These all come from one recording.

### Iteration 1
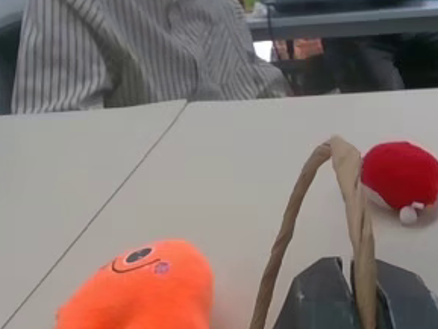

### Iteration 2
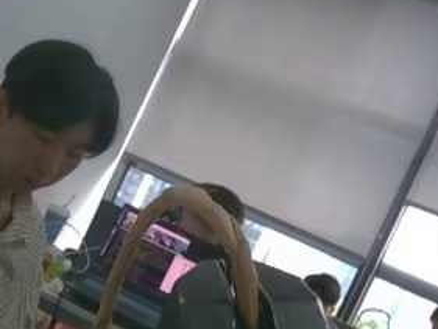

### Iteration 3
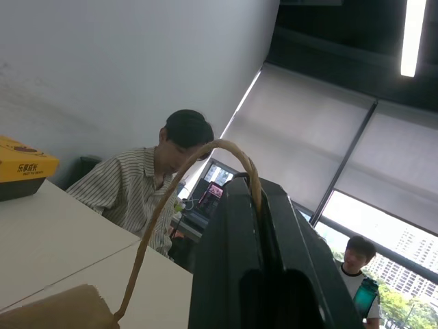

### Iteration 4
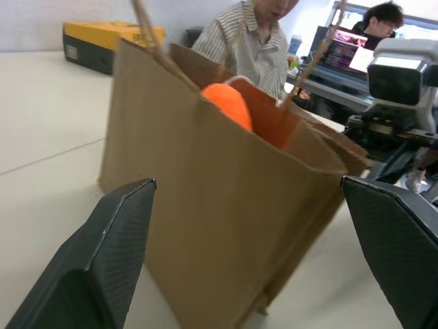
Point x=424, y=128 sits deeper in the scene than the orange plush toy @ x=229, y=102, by 34 mm.
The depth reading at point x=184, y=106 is 143 mm.
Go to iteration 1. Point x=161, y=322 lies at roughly 297 mm from the camera.
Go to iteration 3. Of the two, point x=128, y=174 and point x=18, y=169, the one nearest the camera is point x=18, y=169.
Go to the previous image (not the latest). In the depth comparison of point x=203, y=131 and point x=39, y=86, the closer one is point x=39, y=86.
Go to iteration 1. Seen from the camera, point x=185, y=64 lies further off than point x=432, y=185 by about 574 mm.
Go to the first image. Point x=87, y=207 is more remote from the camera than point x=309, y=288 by 462 mm.
